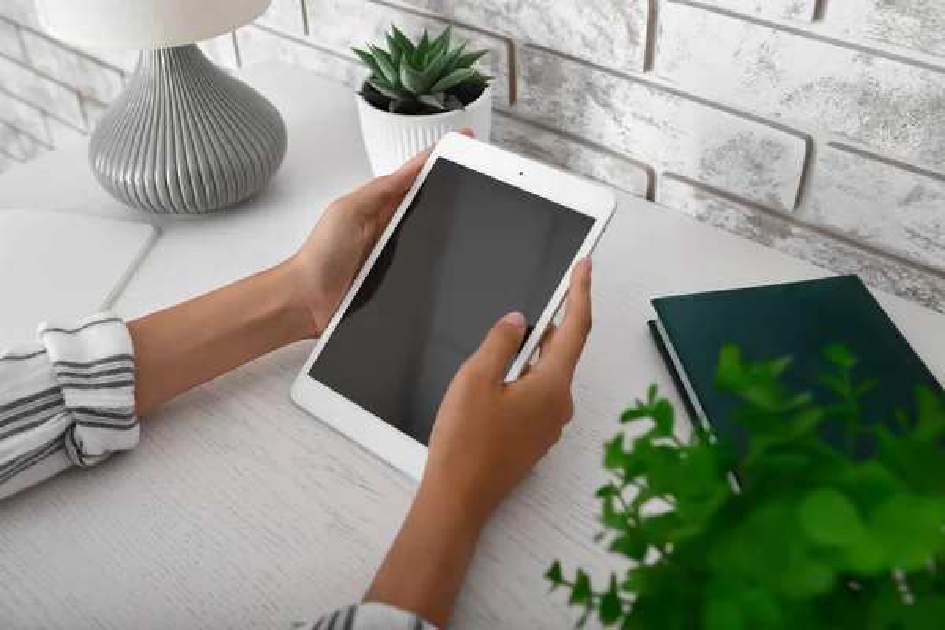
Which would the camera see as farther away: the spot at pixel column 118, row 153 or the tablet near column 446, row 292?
The spot at pixel column 118, row 153
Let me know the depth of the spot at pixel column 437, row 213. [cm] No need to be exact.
80cm
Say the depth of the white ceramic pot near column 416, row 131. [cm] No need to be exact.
88cm
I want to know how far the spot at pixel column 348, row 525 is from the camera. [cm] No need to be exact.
71cm
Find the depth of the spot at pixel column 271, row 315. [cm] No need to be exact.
80cm
